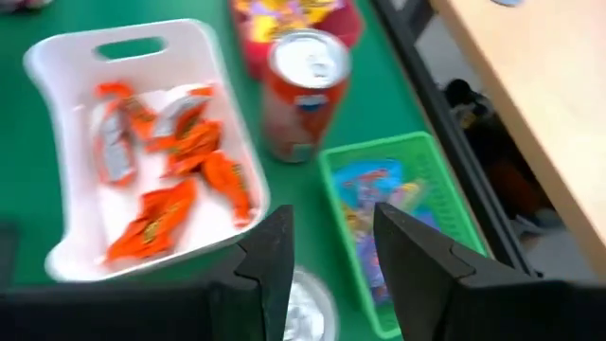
[request] Looking at a transparency of this image from the side where it reads correctly, is the white tray @ (66, 66) to the right or left?
[reply] Left
[request] Would you be wrong to say the white tray @ (66, 66) is in neither the centre nor the right of the picture?
[reply] No
